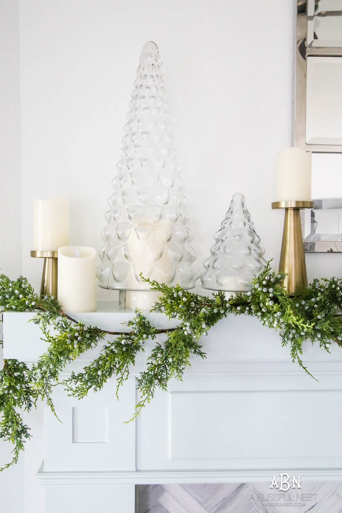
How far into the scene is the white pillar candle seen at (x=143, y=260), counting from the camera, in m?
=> The distance between the lens and the white pillar candle seen at (x=143, y=260) is 0.974m.
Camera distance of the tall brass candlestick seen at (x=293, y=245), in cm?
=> The tall brass candlestick seen at (x=293, y=245) lies at roughly 101.9cm from the camera.
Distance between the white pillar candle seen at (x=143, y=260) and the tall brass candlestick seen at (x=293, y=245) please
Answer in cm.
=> distance from the white pillar candle seen at (x=143, y=260) to the tall brass candlestick seen at (x=293, y=245) is roughly 32.2cm
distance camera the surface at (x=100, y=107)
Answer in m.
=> Looking through the camera, the surface at (x=100, y=107) is about 1.132m away.
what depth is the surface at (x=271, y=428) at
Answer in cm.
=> The estimated depth of the surface at (x=271, y=428) from the camera is 102.1cm.
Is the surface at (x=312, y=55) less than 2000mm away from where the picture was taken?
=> Yep
